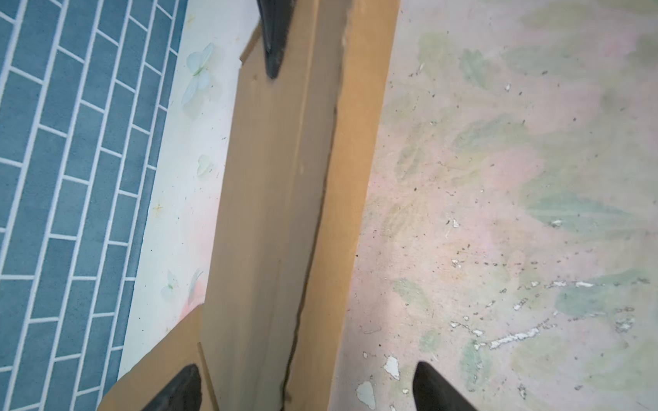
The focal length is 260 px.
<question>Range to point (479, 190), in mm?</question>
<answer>Point (479, 190) appears at a camera distance of 232 mm.</answer>
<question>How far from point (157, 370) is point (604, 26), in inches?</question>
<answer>The distance of point (604, 26) from point (157, 370) is about 23.4 in.</answer>
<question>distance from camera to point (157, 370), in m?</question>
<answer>Relative to the camera, point (157, 370) sits at a depth of 0.354 m.</answer>
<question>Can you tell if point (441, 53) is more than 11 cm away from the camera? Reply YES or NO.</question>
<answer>YES.</answer>
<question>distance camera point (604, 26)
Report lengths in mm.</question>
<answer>Along the camera's viewing axis, point (604, 26) is 223 mm out.</answer>
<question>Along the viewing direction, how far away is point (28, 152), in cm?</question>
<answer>Point (28, 152) appears at a camera distance of 35.7 cm.</answer>
